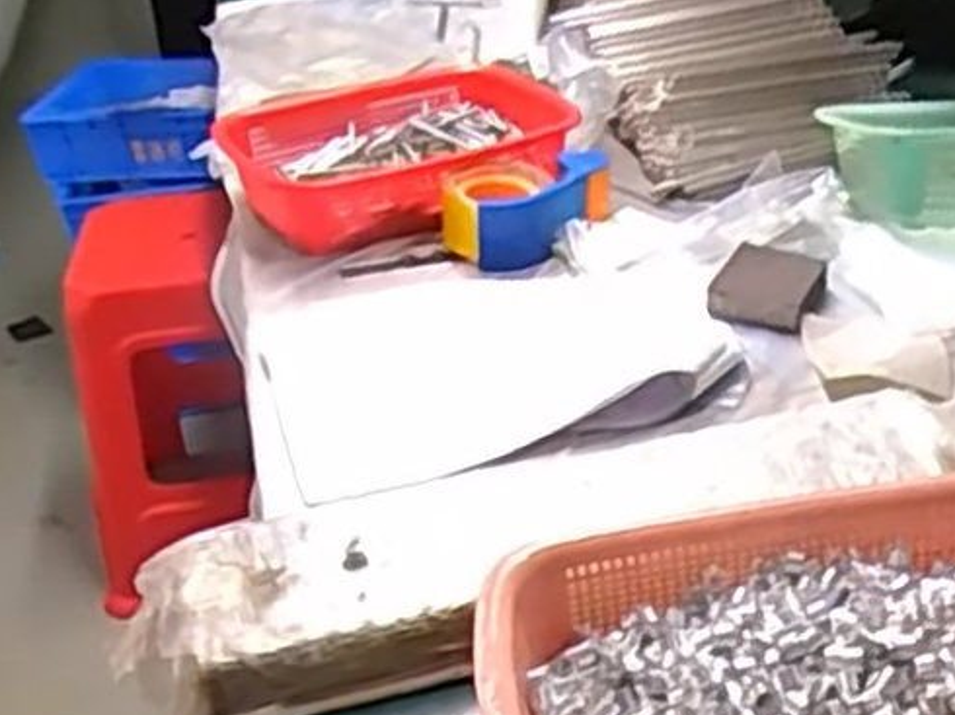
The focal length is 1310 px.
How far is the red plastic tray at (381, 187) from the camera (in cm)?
115.8
